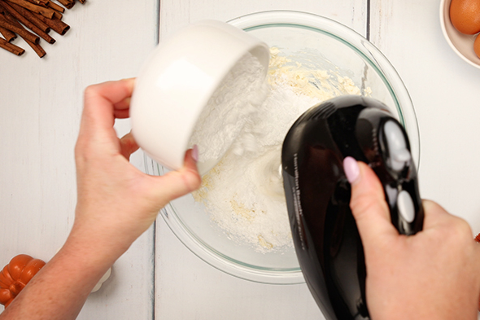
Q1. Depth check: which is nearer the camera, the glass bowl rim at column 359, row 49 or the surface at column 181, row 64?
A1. The surface at column 181, row 64.

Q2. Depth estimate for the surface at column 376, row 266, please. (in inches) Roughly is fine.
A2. 11 in.

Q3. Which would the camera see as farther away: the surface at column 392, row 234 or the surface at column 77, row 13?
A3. The surface at column 77, row 13.

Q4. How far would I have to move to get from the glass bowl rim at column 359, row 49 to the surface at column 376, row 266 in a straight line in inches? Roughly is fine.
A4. 9 in.

